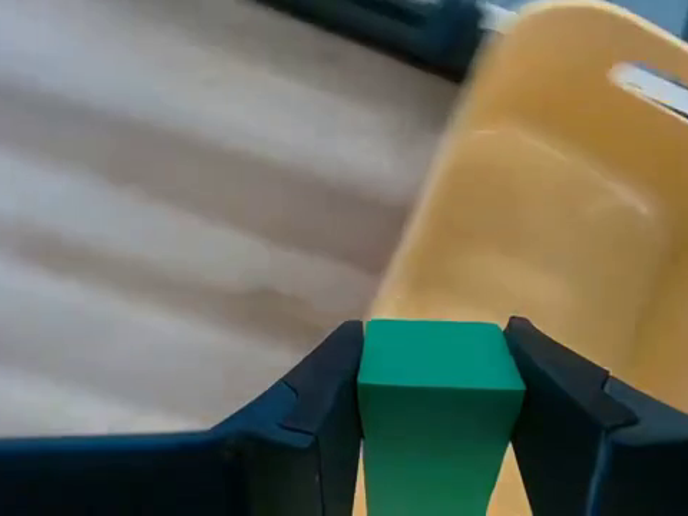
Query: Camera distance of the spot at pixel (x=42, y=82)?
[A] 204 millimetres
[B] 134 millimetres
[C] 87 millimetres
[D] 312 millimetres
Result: [A]
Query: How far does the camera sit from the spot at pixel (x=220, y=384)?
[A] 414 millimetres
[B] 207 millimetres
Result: [B]
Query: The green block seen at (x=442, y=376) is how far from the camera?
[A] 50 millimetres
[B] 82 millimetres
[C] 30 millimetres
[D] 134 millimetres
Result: [B]
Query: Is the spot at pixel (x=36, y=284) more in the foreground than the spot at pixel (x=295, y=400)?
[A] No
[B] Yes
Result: [A]
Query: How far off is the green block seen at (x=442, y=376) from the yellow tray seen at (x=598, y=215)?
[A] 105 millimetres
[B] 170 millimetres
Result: [B]
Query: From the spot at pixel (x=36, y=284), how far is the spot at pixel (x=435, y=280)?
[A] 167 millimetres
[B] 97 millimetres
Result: [A]
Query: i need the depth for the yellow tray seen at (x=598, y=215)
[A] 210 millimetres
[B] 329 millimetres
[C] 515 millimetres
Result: [A]
